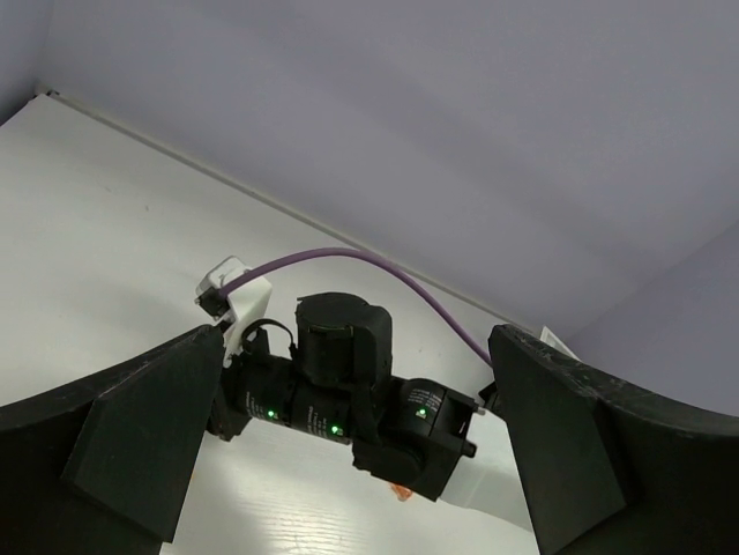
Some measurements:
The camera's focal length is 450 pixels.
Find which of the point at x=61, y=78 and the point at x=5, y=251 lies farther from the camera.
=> The point at x=61, y=78
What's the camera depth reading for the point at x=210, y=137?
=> Around 72.8 centimeters
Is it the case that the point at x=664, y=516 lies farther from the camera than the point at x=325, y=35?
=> No
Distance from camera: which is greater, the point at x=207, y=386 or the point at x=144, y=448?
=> The point at x=207, y=386
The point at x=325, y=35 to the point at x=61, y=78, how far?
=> Around 38.9 centimeters
